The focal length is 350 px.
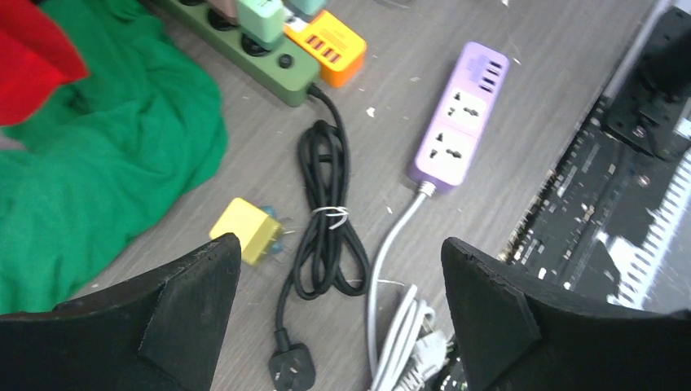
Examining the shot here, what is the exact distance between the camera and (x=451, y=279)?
0.13m

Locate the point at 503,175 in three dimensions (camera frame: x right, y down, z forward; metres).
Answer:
(0.165, -0.023, 0.366)

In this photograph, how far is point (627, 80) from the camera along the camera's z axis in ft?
1.30

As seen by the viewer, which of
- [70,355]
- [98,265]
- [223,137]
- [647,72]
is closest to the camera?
[70,355]

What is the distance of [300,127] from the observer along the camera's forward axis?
14.23 inches

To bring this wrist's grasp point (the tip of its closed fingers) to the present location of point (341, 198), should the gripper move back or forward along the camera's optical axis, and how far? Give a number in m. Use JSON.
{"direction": "forward", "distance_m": 0.173}

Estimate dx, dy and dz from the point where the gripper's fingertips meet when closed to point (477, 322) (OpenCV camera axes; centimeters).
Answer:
(4.2, 2.0, -4.3)

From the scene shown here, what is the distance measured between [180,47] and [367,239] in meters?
0.28

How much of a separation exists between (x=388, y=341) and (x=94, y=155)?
287 millimetres

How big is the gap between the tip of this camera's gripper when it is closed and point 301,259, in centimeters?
17.2

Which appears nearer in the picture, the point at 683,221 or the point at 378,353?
the point at 378,353

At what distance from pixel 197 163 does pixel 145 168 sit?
44 millimetres

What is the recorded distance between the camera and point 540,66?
1.314 ft

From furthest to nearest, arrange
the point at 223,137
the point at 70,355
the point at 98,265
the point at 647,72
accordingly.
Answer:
the point at 647,72, the point at 223,137, the point at 98,265, the point at 70,355

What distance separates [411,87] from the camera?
382 mm

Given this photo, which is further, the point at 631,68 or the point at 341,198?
the point at 631,68

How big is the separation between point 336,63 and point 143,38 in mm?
184

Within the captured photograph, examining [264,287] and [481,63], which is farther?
[481,63]

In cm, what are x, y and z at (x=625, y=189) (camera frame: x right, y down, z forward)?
(29.6, -0.9, 36.8)

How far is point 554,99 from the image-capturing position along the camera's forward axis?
1.285ft

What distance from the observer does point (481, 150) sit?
0.37m

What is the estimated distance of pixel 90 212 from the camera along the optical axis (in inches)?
11.33

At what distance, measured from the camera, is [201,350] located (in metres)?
0.11

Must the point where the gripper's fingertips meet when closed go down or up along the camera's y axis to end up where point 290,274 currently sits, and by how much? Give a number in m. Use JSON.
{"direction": "down", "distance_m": 0.051}

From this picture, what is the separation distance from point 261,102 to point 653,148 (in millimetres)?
421

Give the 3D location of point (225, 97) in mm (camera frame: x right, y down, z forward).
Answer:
(-124, -104, 363)

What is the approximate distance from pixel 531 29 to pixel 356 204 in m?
0.30
